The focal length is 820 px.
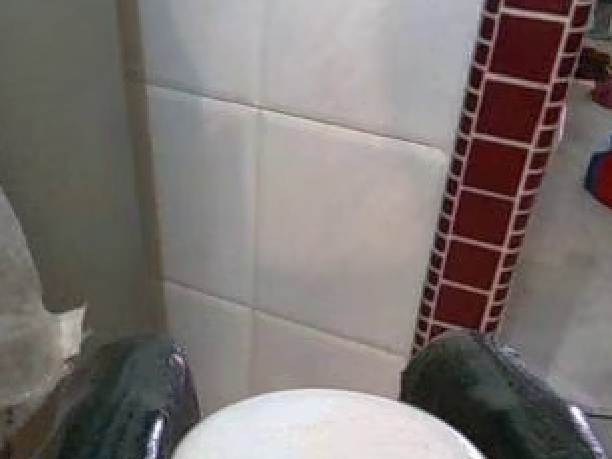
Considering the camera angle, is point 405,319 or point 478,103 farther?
point 405,319

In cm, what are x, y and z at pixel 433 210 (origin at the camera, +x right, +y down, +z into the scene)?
(10.5, -1.5, 69.9)

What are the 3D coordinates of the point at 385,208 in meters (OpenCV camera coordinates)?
(0.067, -0.017, 0.714)

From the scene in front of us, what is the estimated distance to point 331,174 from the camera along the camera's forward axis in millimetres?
715

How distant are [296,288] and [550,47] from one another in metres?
0.324

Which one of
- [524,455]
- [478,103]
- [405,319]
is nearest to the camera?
[524,455]

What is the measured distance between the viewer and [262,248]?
78.5 cm

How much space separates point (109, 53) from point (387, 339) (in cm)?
37.0

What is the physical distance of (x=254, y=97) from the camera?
70.2 cm

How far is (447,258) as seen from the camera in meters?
0.711

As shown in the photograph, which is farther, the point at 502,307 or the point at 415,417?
the point at 502,307

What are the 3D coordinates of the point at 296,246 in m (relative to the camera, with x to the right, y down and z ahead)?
(-0.010, 0.017, 0.770)

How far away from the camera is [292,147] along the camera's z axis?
28.19 inches

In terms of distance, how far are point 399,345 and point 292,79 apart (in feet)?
0.899

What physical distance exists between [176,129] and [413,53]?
231 mm

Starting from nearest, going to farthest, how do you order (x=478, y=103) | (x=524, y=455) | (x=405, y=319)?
1. (x=524, y=455)
2. (x=478, y=103)
3. (x=405, y=319)

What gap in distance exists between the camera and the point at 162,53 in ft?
2.327

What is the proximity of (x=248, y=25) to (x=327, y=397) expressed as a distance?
62.2cm

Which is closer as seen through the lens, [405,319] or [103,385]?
[103,385]

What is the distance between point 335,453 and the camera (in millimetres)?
68

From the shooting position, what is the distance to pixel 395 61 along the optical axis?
2.106 ft

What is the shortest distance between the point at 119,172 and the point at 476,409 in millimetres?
612

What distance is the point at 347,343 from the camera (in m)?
0.808
